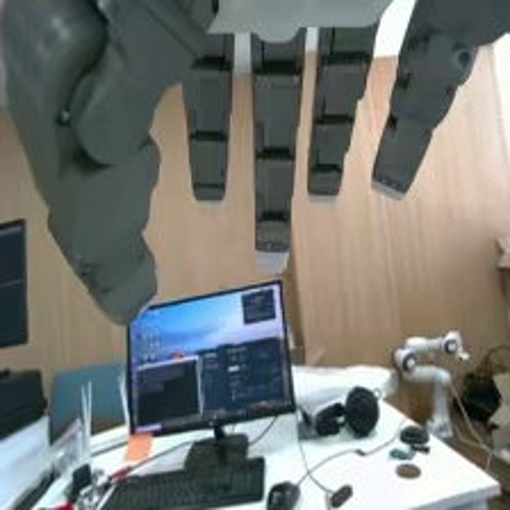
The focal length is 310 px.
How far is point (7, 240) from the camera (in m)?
1.065
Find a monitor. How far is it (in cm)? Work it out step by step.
Pixel: (224, 358)
Endpoints: (129, 370), (287, 349)
Span in the image = sqrt((287 - 129)^2 + (370 - 349)^2) = 159 px
Real span ≈ 53.1 cm
Depth = focal length * real span / span in the image = 310 * 53.1 / 159 = 103.5 cm
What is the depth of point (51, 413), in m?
2.302
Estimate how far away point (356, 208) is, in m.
2.643
